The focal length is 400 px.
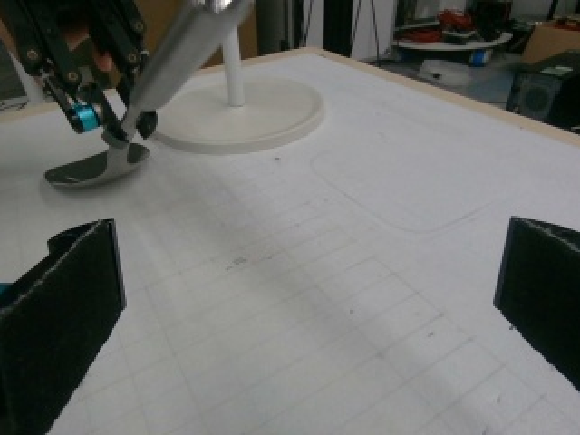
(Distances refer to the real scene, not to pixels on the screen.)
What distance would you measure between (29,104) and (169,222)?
2.290 m

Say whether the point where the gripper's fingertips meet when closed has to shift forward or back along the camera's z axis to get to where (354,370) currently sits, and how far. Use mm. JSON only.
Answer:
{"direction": "forward", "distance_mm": 94}

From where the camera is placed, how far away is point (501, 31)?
2.794 m

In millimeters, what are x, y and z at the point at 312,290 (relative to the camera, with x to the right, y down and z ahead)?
(14, 46, 250)

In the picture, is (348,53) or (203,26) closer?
(203,26)

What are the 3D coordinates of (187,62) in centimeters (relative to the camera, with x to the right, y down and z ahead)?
(-5.1, -7.7, 19.3)

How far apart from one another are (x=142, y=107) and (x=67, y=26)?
0.268 feet

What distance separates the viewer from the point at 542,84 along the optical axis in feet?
4.726

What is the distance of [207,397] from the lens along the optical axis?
0.195 m

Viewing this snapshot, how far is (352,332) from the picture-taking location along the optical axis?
224mm

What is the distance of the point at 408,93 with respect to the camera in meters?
0.518

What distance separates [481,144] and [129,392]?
0.378m

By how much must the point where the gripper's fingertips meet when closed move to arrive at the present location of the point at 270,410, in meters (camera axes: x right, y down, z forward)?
(-0.011, 0.087, 0.076)

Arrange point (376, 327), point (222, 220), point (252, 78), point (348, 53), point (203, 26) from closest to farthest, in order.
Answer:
point (203, 26) < point (376, 327) < point (222, 220) < point (252, 78) < point (348, 53)

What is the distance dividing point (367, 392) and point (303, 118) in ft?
1.020

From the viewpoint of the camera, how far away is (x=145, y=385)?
0.655 feet

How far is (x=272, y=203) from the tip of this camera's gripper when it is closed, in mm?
216

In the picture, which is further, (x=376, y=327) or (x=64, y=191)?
(x=64, y=191)

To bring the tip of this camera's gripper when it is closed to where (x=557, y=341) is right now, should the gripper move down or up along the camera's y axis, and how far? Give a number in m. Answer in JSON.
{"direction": "down", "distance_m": 0.017}

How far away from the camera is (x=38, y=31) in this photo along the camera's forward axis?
21.4 cm

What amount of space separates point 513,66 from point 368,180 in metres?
2.908

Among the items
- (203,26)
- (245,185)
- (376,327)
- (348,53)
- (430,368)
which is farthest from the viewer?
(348,53)

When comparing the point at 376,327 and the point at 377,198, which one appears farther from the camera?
the point at 377,198

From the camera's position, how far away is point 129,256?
27.9cm

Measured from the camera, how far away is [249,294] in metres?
0.248

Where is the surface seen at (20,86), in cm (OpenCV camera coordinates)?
(-162.5, -79.4, 226.4)

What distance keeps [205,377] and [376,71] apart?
0.522m
